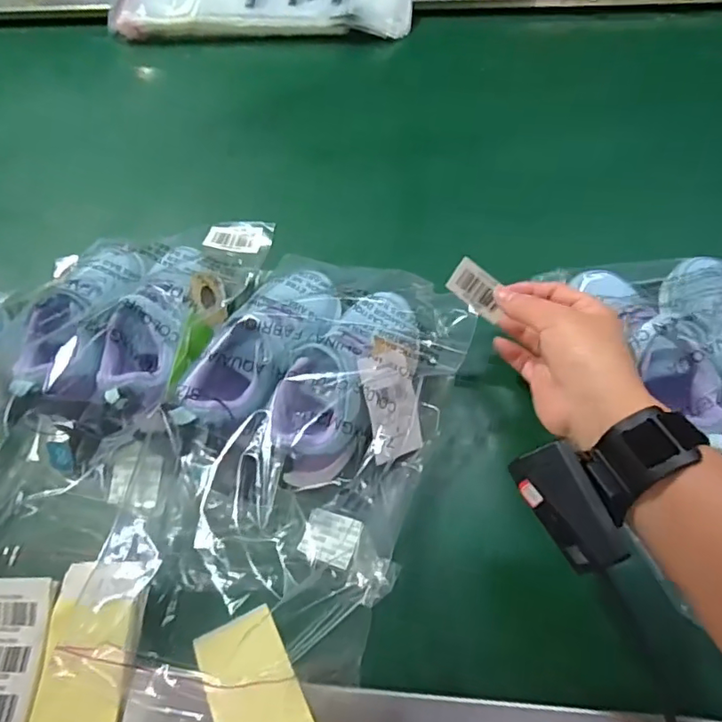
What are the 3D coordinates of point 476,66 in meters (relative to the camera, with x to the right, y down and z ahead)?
(0.140, -0.359, 0.671)

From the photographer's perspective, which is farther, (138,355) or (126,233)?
(126,233)

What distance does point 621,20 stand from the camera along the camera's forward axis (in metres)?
0.691

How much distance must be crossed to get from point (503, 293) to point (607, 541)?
17.9 centimetres

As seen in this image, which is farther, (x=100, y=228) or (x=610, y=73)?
(x=610, y=73)

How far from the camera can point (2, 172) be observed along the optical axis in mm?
647

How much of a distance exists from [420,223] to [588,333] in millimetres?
265

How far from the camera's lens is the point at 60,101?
69.7cm

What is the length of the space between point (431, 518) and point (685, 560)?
16.4 centimetres

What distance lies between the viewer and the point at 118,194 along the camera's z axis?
600mm

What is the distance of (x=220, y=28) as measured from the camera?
0.719 meters

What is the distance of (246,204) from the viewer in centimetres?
57.8

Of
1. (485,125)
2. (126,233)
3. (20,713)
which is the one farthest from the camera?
(485,125)

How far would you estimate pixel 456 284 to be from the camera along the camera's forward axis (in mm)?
401

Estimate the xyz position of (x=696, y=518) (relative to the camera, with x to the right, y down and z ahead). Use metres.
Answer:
(0.169, 0.079, 0.278)

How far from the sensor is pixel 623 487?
0.972 feet

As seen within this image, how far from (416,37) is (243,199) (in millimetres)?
333

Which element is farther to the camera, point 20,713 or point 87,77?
point 87,77

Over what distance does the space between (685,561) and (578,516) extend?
53mm

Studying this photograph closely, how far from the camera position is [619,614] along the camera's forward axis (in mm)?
361

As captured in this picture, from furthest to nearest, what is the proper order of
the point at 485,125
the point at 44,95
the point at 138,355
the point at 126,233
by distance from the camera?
1. the point at 44,95
2. the point at 485,125
3. the point at 126,233
4. the point at 138,355

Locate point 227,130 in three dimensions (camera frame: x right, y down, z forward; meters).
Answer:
(-0.155, -0.267, 0.638)

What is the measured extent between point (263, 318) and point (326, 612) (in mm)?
202
